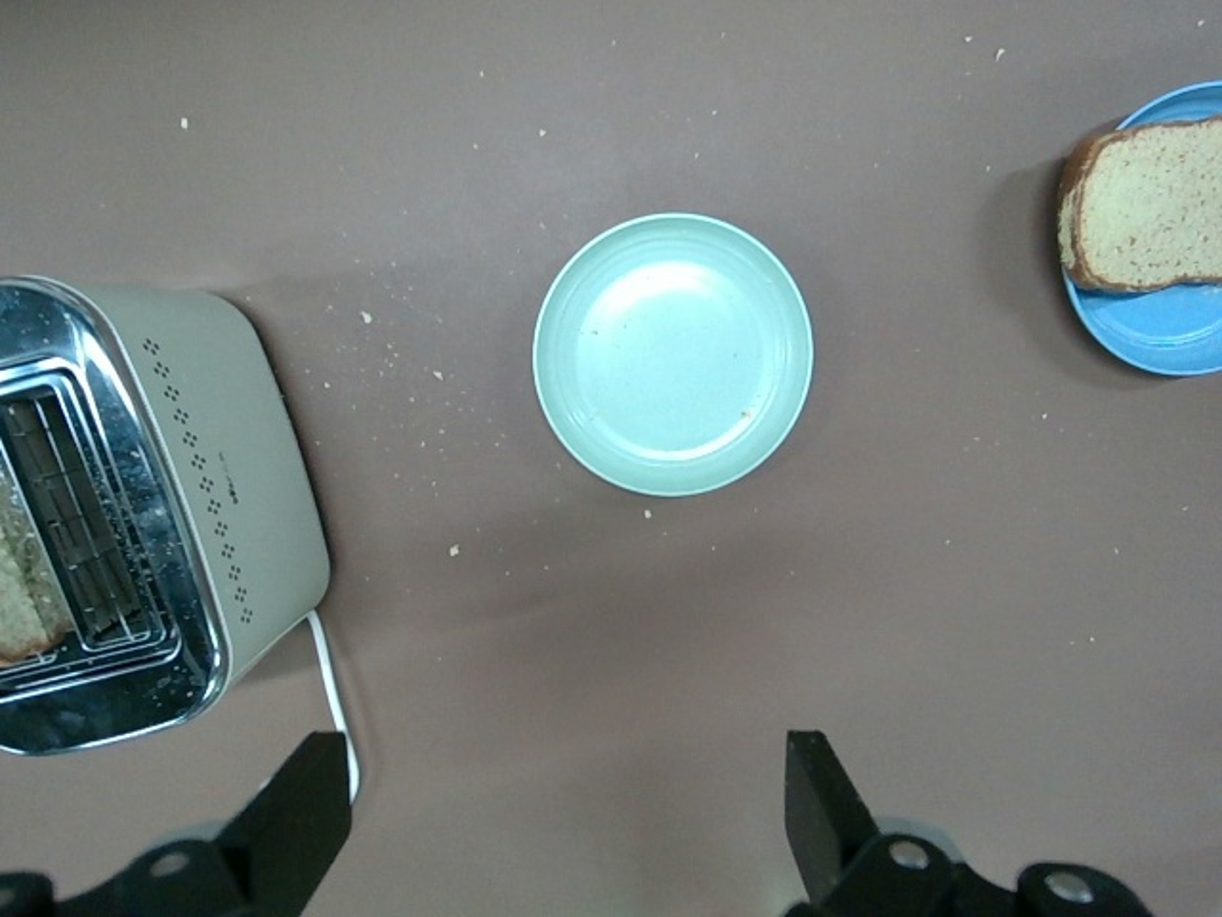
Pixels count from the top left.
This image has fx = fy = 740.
Would you mind estimating how wide the blue plate at pixel (673, 333) is? Use centimeters. A rough figure will do.
That'd be about 20cm.
